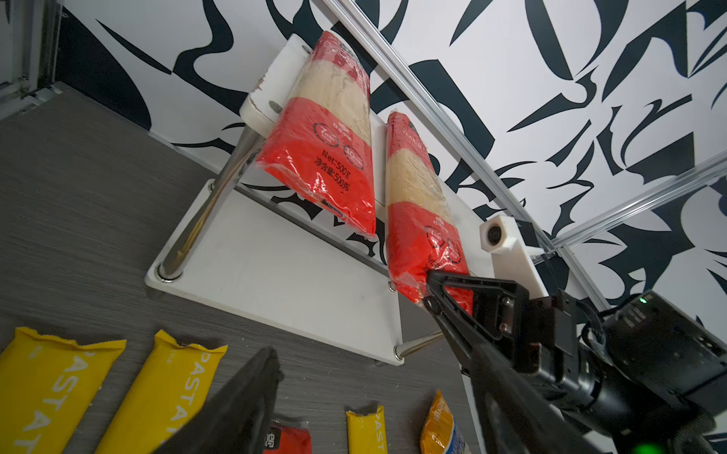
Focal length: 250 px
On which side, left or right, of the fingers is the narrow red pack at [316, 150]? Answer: Left
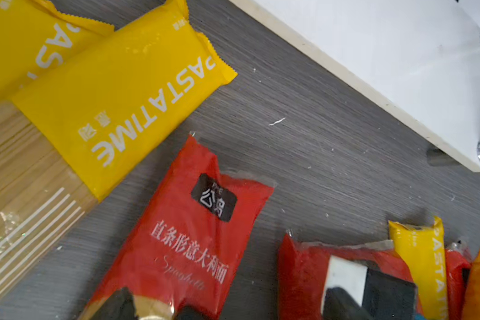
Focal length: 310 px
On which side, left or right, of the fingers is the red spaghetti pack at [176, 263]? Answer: Left
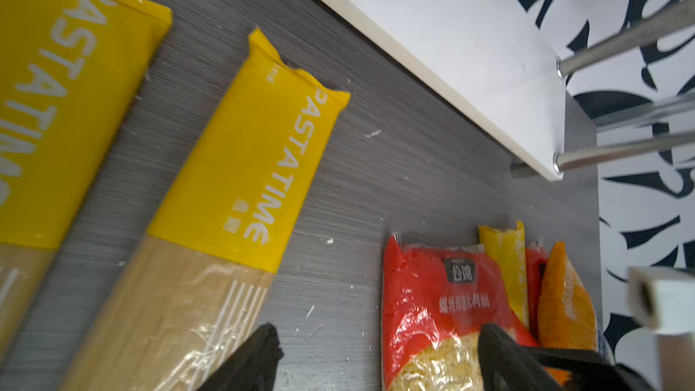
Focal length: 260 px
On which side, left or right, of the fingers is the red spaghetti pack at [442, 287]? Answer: Right
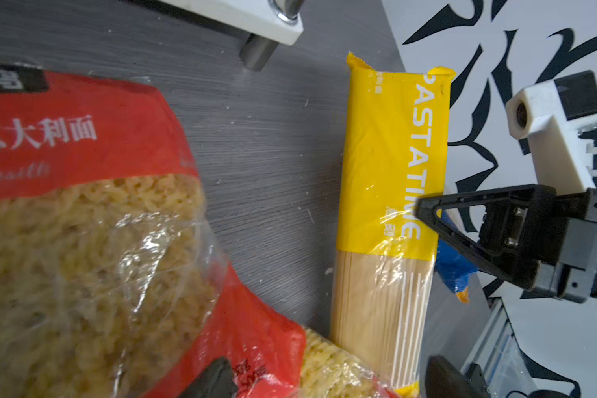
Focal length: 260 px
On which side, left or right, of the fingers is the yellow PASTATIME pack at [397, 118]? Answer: Right
